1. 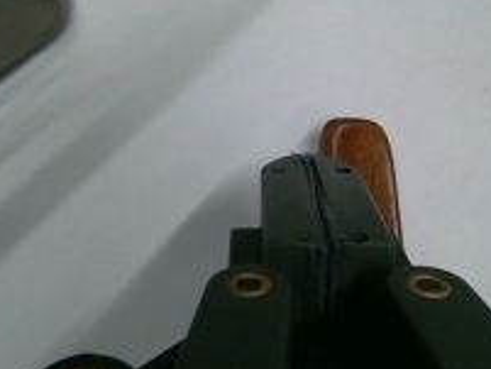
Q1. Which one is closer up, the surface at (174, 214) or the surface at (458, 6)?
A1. The surface at (174, 214).

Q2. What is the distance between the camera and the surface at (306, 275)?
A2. ~7.6 cm.

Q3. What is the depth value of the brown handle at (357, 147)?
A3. ~10.9 cm.

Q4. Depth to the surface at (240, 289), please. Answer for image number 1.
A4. ~7.0 cm.

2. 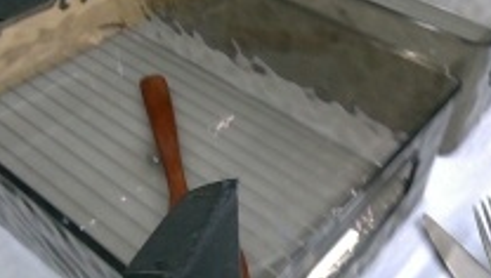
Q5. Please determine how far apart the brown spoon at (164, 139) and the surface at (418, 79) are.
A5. ~14.4 cm.

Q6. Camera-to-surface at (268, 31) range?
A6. ~28.5 cm.

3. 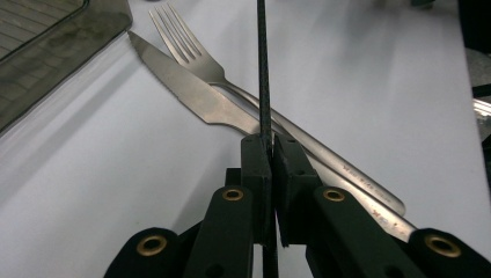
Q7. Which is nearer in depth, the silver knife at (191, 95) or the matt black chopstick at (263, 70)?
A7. The matt black chopstick.

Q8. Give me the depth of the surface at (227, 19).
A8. ~21.2 cm.

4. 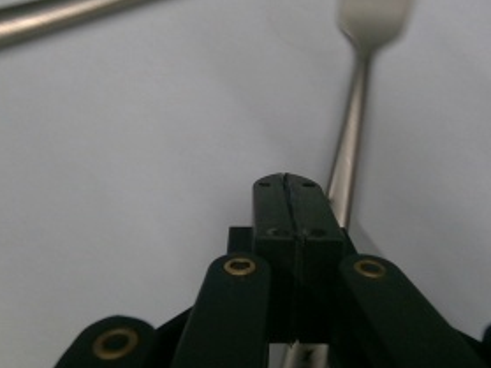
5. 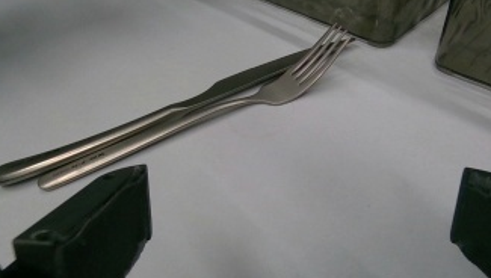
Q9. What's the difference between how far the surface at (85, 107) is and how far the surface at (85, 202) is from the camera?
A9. ~16.6 cm.

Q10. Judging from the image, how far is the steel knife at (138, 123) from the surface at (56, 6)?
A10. ~24.6 cm.

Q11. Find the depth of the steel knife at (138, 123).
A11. ~19.9 cm.

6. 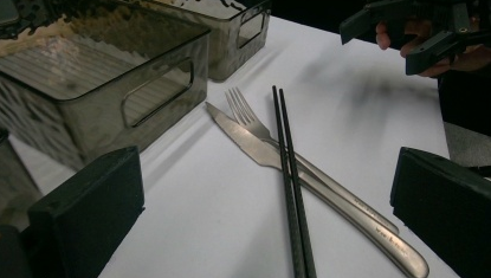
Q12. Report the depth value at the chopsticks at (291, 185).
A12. ~21.3 cm.

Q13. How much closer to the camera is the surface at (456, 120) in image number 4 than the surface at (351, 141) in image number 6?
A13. 14.9 cm.

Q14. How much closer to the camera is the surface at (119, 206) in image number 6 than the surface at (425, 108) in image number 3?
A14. 10.5 cm.

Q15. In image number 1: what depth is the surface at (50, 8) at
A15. ~11.8 cm.

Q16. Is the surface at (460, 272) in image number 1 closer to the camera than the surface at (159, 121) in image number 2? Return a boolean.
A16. True

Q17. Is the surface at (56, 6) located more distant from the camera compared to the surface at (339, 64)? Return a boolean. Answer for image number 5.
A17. True

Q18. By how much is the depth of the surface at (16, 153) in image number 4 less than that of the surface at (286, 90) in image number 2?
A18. 17.8 cm.

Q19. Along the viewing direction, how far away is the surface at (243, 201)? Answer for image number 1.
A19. ~11.8 cm.

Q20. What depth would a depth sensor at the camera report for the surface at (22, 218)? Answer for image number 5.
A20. ~18.0 cm.

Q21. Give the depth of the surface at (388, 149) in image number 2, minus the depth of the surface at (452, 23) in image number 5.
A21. 9.5 cm.

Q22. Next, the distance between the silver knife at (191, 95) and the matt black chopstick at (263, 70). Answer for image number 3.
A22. ~5.4 cm.

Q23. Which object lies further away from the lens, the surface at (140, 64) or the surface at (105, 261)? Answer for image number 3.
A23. The surface at (140, 64).

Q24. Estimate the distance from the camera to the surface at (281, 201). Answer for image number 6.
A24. ~20.3 cm.

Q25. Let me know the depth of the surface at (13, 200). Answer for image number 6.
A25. ~13.5 cm.

